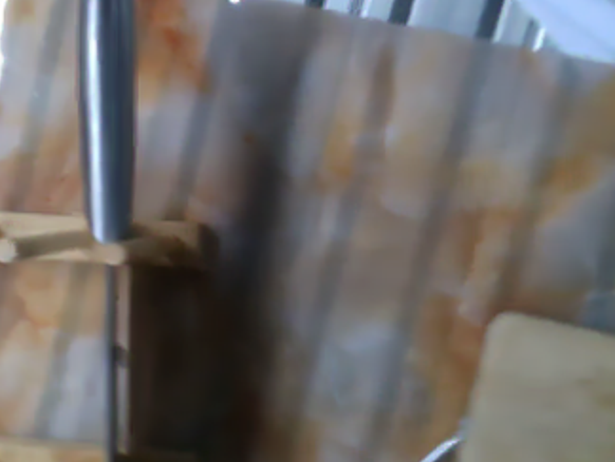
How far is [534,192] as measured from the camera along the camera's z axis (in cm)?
39.9

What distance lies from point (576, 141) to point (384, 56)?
9.5 cm

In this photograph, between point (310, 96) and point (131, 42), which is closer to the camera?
point (131, 42)

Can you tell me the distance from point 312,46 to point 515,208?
12.0cm

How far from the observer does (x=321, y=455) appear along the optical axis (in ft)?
1.346

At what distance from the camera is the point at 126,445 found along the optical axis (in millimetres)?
415

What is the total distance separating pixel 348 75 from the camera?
1.324ft

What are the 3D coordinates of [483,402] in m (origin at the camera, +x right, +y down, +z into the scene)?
(0.078, 0.076, 0.387)

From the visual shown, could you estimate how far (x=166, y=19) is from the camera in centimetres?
40.9

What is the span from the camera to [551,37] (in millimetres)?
396

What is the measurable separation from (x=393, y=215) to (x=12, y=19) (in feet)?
0.681

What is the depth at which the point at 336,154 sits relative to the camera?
40.5 cm

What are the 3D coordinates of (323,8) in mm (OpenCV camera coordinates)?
(7, -103, 404)

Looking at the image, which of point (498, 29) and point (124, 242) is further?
point (498, 29)

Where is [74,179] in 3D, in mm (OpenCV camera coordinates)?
(-114, -25, 415)

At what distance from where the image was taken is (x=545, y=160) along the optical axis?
39.8 cm

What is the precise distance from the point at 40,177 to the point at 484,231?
0.705 feet

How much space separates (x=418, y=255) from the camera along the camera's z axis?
40.4cm

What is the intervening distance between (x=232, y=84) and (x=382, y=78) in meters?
0.071

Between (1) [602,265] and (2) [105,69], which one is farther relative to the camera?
(1) [602,265]

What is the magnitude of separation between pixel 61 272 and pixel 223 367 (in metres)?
0.093
